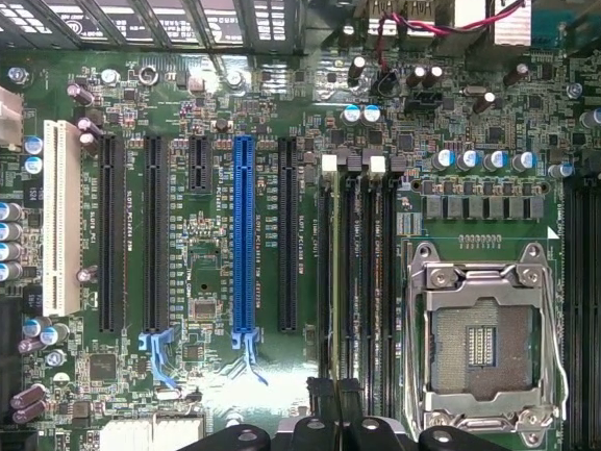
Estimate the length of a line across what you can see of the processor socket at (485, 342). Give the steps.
Real size: about 8.3 cm
Edges: (485, 431), (486, 262)
Apparent size = sqrt((486 - 485)^2 + (431 - 262)^2) = 169 px
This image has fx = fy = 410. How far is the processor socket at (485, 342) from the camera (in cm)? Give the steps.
Depth = focal length * real size / apparent size = 410 * 8.3 / 169 = 20.1 cm
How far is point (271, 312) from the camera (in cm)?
19.8
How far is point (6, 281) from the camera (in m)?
0.189
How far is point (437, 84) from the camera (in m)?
0.202
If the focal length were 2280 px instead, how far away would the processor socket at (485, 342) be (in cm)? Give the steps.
Depth = focal length * real size / apparent size = 2280 * 8.3 / 169 = 112.0 cm
